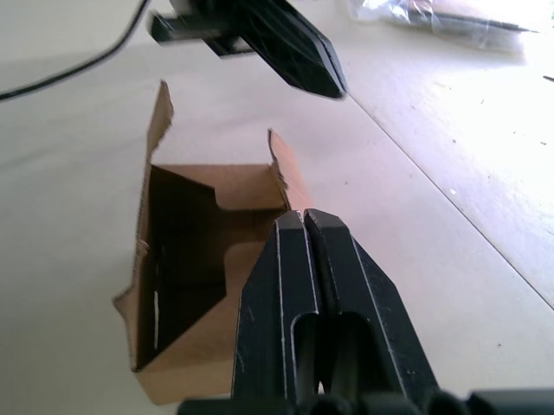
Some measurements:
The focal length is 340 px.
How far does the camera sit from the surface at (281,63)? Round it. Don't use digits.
seven inches

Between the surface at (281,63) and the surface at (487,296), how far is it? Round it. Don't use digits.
seven inches

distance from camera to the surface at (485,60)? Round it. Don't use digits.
fifteen inches

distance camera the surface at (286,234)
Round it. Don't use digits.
three inches

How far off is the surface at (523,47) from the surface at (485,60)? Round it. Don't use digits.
two inches

